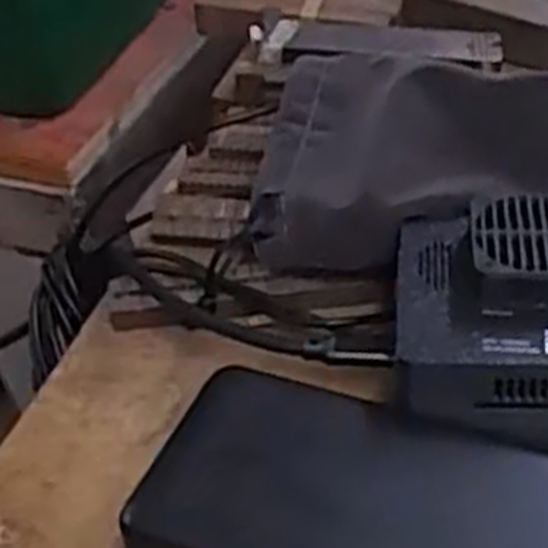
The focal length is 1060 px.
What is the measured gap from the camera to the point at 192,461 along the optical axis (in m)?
0.323

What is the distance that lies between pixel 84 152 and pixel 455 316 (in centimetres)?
26.9

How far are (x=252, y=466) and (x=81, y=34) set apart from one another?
333mm

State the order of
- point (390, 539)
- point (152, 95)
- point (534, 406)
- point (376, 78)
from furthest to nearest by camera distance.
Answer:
point (152, 95) → point (376, 78) → point (534, 406) → point (390, 539)

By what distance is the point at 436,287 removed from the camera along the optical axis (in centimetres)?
34.1

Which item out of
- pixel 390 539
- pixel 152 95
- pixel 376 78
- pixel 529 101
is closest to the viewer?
pixel 390 539

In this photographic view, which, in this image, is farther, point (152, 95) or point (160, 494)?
point (152, 95)

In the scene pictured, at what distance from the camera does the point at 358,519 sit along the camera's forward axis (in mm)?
298

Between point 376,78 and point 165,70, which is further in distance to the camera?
point 165,70

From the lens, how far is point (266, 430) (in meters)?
0.326

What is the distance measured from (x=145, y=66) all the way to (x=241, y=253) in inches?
8.79

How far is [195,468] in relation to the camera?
32.1cm

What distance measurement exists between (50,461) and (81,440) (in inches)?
0.47

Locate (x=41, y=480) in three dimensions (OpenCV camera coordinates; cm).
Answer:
(-7.5, 6.7, 35.3)

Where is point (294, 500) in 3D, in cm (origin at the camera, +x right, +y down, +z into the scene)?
(0.6, 6.5, 30.3)

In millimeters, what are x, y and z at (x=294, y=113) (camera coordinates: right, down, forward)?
(8, -62, 409)

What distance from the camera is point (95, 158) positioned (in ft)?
1.814

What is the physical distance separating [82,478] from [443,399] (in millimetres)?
121

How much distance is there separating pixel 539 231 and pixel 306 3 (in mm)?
219

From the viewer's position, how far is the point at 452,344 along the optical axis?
0.320 m

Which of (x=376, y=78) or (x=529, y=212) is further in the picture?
(x=376, y=78)

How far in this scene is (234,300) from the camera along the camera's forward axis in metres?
0.395

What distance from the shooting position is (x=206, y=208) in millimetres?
422
